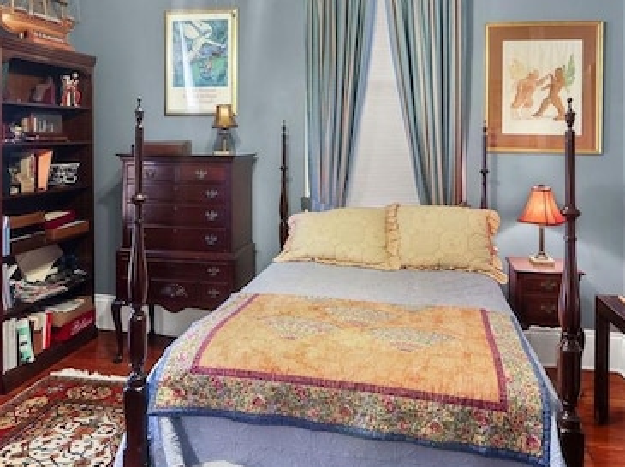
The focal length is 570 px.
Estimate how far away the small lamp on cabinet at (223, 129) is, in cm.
406.2
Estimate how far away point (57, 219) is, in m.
3.910
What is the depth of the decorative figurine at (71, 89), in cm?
405.9
